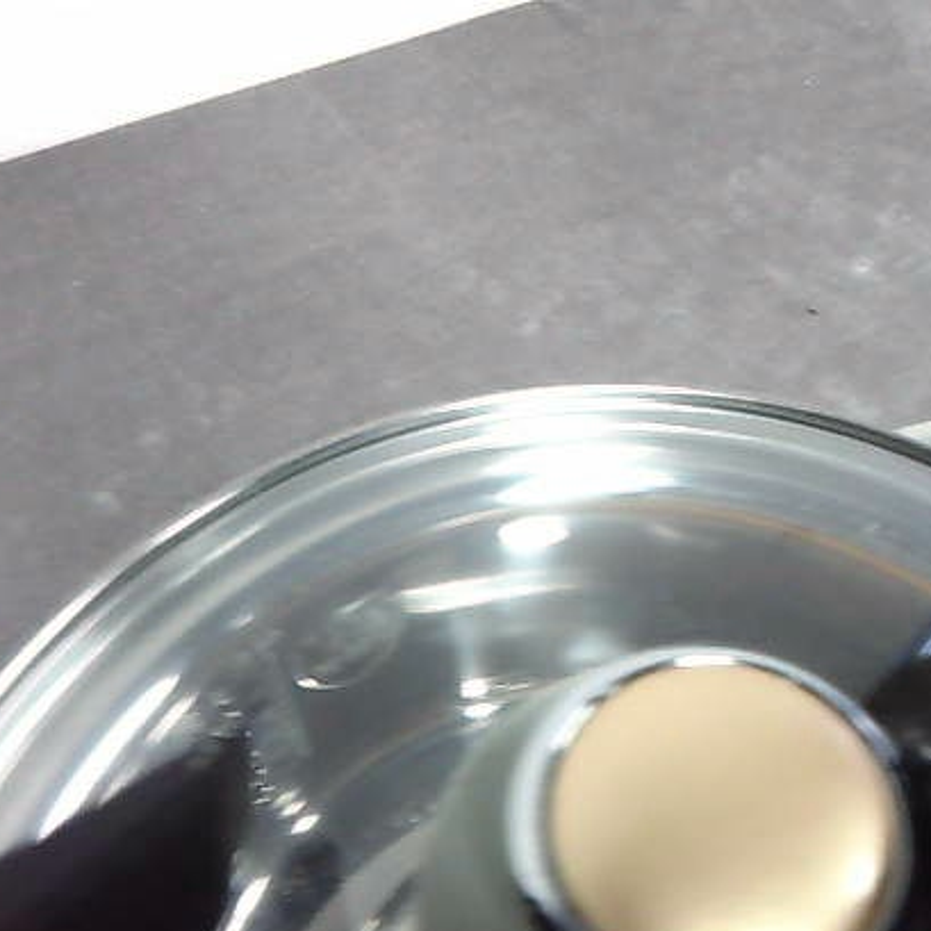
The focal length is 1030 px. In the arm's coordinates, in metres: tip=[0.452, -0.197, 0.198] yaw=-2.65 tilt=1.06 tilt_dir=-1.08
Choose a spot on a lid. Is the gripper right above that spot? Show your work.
Lid: pixel (392, 590)
Spot straight below the gripper: (562, 756)
Gap right in the image: about -0.035 m
Gap up in the image: about 0.065 m
Image right, in the arm's axes = (cos(yaw), sin(yaw)) = (cos(-2.65), sin(-2.65)) = (-0.882, -0.472)
Image up, in the arm's axes = (-sin(yaw), cos(yaw)) = (0.472, -0.882)
Move = gap right * image right + gap up * image up = -0.035 * (-0.882, -0.472) + 0.065 * (0.472, -0.882) = (0.062, -0.041) m
Goal = tip + move = (0.452, -0.197) + (0.062, -0.041) = (0.514, -0.238) m
Distance to move = sqrt(0.062^2 + (-0.041)^2) = 0.074 m
Lined up (within 0.02 m)? 0.074 >= 0.02, so no
